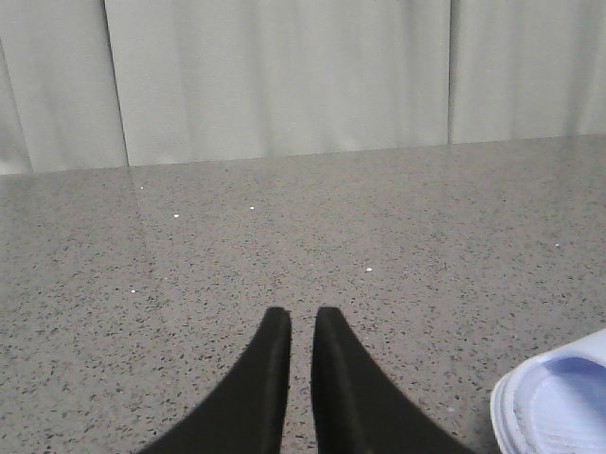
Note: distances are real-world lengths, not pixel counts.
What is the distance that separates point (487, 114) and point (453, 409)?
1.714 ft

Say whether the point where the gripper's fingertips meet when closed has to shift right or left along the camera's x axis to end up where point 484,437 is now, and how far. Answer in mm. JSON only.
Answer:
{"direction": "right", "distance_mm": 77}

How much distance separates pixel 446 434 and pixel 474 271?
0.28 metres

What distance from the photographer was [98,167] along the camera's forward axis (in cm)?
62.0

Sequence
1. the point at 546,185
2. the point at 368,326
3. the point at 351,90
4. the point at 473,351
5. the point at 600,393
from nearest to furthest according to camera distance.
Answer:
the point at 600,393
the point at 473,351
the point at 368,326
the point at 546,185
the point at 351,90

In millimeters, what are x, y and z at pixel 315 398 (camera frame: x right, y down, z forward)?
(3, 42, 104)

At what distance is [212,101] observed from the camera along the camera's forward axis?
0.60 metres

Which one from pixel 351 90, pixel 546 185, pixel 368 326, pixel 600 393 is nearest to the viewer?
pixel 600 393

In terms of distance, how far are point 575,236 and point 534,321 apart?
0.14 meters

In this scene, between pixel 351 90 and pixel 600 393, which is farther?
pixel 351 90

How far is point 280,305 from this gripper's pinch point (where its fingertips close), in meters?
0.19

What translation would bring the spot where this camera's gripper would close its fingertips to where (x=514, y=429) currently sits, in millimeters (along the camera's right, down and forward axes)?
(75, 45, 50)

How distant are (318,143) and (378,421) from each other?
0.58 metres

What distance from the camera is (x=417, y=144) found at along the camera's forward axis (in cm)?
65.0

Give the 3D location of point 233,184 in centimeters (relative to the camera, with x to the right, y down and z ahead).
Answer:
(-8.1, -2.7, 53.4)

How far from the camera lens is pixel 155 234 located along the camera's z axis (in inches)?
16.41

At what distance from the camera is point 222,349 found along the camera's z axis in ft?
0.86

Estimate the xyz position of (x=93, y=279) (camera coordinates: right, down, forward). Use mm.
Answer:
(-154, 52, 345)

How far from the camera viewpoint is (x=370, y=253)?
364mm

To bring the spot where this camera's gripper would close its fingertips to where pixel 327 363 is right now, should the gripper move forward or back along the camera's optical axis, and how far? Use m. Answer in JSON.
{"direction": "back", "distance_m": 0.027}

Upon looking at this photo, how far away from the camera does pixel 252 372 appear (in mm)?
82

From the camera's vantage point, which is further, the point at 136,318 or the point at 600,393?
the point at 136,318

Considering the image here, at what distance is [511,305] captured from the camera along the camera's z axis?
0.29m

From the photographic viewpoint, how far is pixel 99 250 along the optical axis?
0.39 m

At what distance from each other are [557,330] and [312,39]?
0.44 m

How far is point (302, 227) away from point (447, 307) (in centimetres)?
16.1

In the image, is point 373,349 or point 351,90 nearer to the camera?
point 373,349
